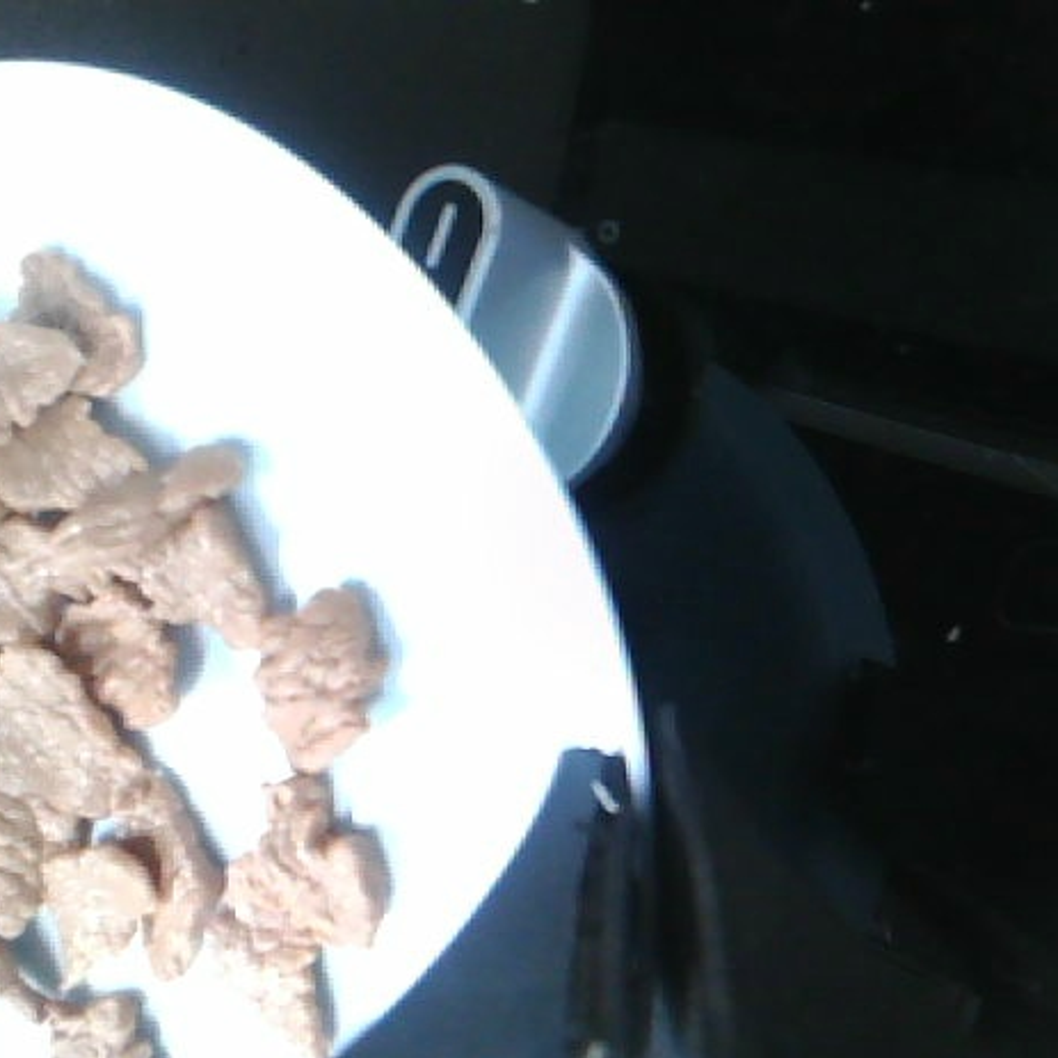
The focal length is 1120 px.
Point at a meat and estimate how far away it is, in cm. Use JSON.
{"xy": [318, 675], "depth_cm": 13.8}
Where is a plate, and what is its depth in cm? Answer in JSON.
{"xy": [298, 341], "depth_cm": 13.4}
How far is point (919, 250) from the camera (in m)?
0.159
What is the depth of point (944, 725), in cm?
15.3
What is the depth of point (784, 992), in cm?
6.5
